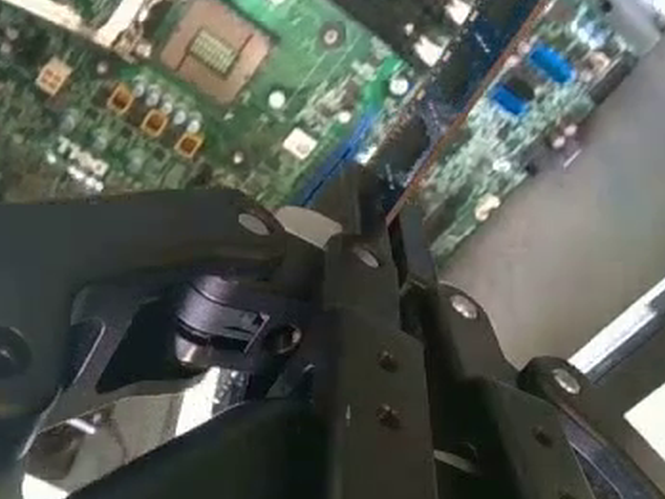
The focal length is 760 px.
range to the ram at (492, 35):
13.6 cm
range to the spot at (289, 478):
7.8 cm
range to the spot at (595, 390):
11.4 cm
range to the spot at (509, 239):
36.0 cm
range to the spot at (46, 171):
37.1 cm
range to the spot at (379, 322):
9.9 cm
